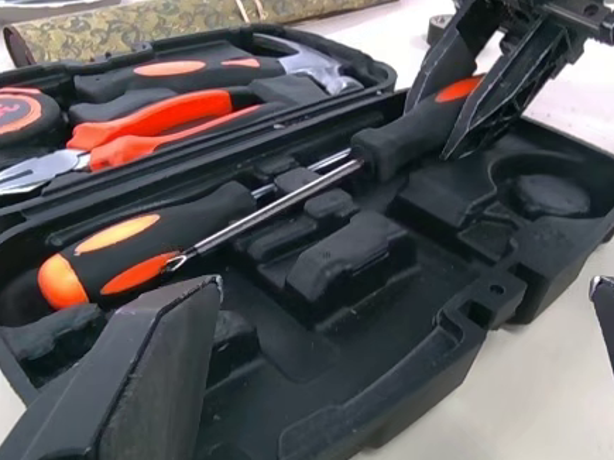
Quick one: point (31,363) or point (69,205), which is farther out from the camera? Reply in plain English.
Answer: Between point (69,205) and point (31,363), the one lying at greater depth is point (69,205).
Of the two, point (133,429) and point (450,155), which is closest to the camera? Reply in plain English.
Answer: Of point (133,429) and point (450,155), the lower depth value goes to point (133,429).
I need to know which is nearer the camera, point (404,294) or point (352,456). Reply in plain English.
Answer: From the camera's viewpoint, the closer of point (404,294) and point (352,456) is point (352,456).
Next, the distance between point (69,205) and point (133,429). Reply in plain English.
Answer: The Euclidean distance from point (69,205) to point (133,429) measures 16.6cm.
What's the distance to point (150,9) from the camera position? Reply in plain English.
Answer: Point (150,9) lies at roughly 42.2cm from the camera.
